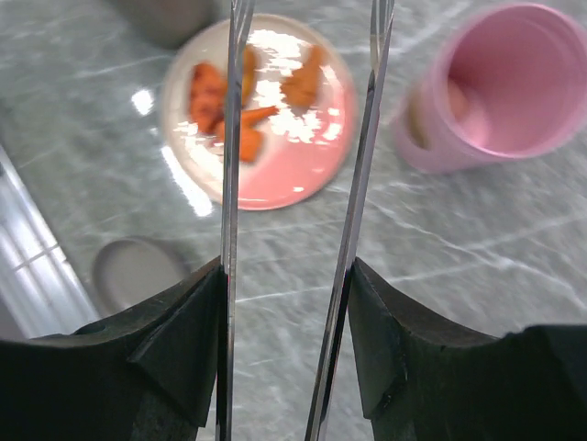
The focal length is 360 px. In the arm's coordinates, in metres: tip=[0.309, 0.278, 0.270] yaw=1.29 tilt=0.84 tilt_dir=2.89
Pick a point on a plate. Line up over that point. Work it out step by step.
Plate: at (304, 152)
Spot straight below the gripper: (306, 225)
Offset right in the picture ~ -0.002 m
Offset up in the picture ~ 0.082 m
Picture right, in the arm's axes = (cos(yaw), sin(yaw)) = (cos(1.29), sin(1.29)) = (0.277, 0.961)
Picture up, in the arm's axes = (-sin(yaw), cos(yaw)) = (-0.961, 0.277)
Move = offset right * picture right + offset up * picture up = -0.002 * (0.277, 0.961) + 0.082 * (-0.961, 0.277) = (-0.079, 0.021) m
Goal = tip + move = (0.309, 0.278) + (-0.079, 0.021) = (0.230, 0.299) m
Length of the move = sqrt((-0.079)**2 + 0.021**2) = 0.082 m
Lined up before the move (within 0.02 m)? 0.082 >= 0.02, so no
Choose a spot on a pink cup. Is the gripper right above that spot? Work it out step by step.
Pink cup: at (516, 63)
Spot straight below the gripper: (306, 225)
Offset right in the picture ~ 0.174 m
Offset up in the picture ~ 0.139 m
Picture right, in the arm's axes = (cos(yaw), sin(yaw)) = (cos(1.29), sin(1.29)) = (0.277, 0.961)
Picture up, in the arm's axes = (-sin(yaw), cos(yaw)) = (-0.961, 0.277)
Move = offset right * picture right + offset up * picture up = 0.174 * (0.277, 0.961) + 0.139 * (-0.961, 0.277) = (-0.085, 0.206) m
Goal = tip + move = (0.309, 0.278) + (-0.085, 0.206) = (0.224, 0.484) m
Length of the move = sqrt((-0.085)**2 + 0.206**2) = 0.223 m
Lined up (within 0.02 m)? 0.223 >= 0.02, so no
